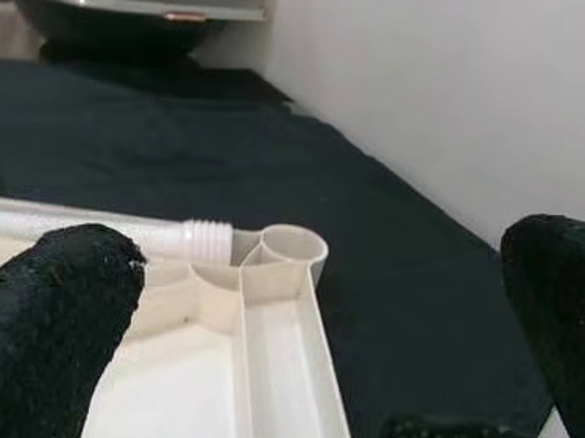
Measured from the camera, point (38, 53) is 95.3 cm away.
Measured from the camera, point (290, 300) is 48.7 cm away.
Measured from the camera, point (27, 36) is 101.6 cm away.
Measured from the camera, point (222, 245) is 47.5 cm away.
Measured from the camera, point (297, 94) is 92.0 cm away.
